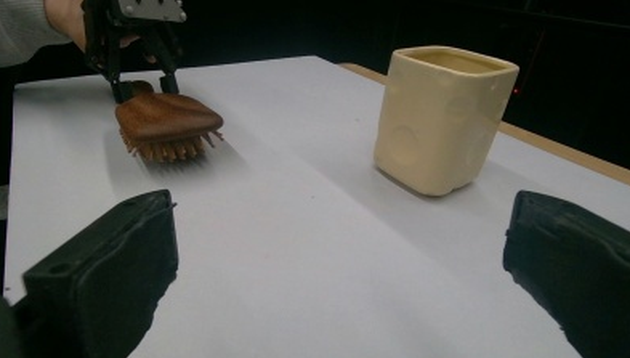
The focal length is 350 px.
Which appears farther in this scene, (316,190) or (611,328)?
(316,190)

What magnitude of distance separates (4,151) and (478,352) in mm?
1484

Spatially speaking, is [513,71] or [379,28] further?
[379,28]

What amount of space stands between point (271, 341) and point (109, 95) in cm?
42.0

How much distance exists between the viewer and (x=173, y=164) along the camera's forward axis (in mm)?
325

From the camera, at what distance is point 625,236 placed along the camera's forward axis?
2.60 inches

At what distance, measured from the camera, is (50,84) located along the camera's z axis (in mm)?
468

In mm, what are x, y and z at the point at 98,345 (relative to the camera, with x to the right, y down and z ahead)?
(-38, 29, 59)

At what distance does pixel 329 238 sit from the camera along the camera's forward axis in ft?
0.834

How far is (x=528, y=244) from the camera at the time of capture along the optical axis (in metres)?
0.082

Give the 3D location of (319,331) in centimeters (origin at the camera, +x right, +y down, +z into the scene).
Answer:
(0.3, 8.3, 18.9)

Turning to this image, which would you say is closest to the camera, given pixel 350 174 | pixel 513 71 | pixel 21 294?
pixel 21 294

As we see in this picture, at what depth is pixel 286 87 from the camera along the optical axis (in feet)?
1.756

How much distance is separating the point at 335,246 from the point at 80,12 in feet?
1.218

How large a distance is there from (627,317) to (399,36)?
5.208 ft

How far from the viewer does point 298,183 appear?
31.2cm

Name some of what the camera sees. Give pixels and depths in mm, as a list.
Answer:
- brush (167,117): 301 mm

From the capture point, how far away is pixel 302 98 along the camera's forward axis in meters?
0.496
